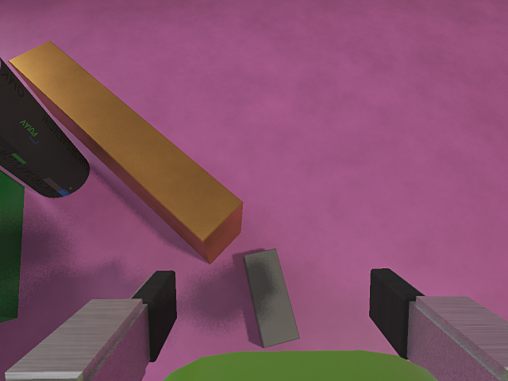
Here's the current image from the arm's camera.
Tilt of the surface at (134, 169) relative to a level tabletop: 0 deg
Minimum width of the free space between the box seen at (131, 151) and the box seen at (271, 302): 1.9 centimeters
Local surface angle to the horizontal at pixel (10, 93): 90 deg
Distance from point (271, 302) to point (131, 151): 16.4 centimeters
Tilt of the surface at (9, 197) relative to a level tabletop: 90 deg
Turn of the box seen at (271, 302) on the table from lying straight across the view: 77 deg
